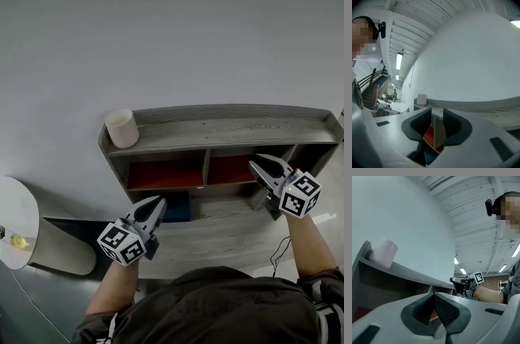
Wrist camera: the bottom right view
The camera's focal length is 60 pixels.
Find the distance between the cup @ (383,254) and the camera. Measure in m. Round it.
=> 0.14
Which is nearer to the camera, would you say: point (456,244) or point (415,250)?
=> point (415,250)
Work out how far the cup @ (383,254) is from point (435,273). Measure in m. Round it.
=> 0.46
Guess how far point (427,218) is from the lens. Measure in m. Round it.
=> 0.56
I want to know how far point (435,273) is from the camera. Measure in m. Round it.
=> 0.55
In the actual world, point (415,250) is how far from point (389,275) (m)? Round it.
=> 0.24
